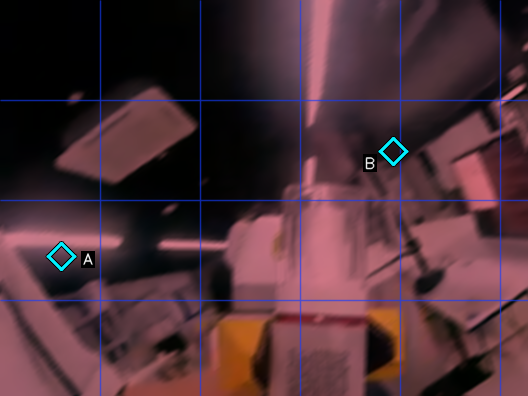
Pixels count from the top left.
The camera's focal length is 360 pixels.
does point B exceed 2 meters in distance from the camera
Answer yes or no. No
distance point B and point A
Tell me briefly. About 4.4 meters.
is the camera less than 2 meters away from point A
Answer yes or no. No
